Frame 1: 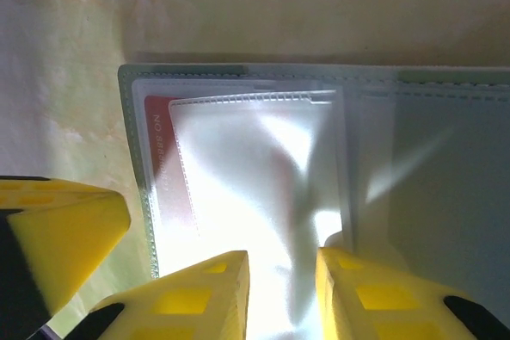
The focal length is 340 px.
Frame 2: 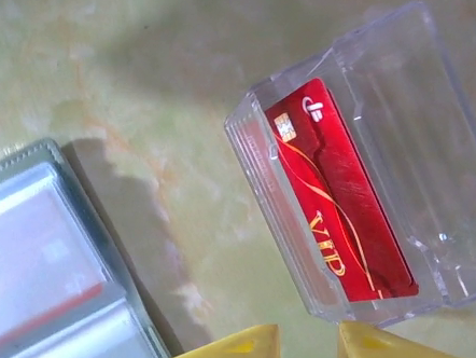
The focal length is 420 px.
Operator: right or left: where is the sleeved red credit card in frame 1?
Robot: left
